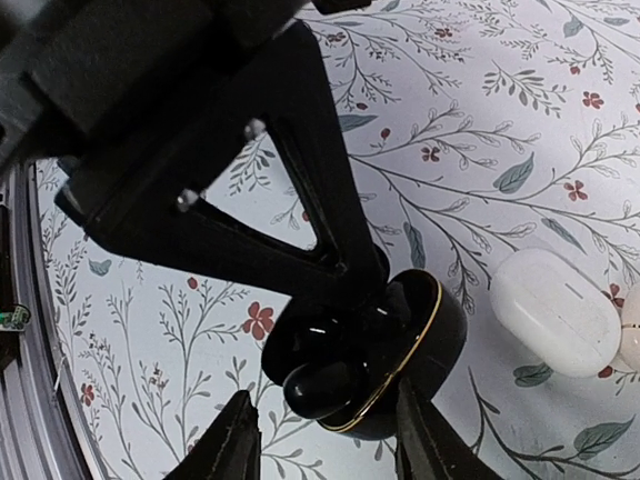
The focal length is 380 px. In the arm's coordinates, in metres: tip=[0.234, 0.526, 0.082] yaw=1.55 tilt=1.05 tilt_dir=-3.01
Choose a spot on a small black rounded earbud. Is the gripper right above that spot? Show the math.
Small black rounded earbud: at (318, 390)
Spot straight below the gripper: (334, 406)
Offset right in the image ≈ -0.004 m
Offset up in the image ≈ 0.005 m
Image right, in the arm's axes = (cos(yaw), sin(yaw)) = (cos(1.55), sin(1.55)) = (0.021, 1.000)
Image up, in the arm's axes = (-sin(yaw), cos(yaw)) = (-1.000, 0.021)
Move = offset right × image right + offset up × image up = -0.004 × (0.021, 1.000) + 0.005 × (-1.000, 0.021) = (-0.005, -0.004) m
New position = tip + move = (0.234, 0.526) + (-0.005, -0.004) = (0.229, 0.522) m
Length of the move = √((-0.005)² + (-0.004)²) = 0.006 m
Lined up (within 0.02 m)? 0.006 < 0.02, so yes
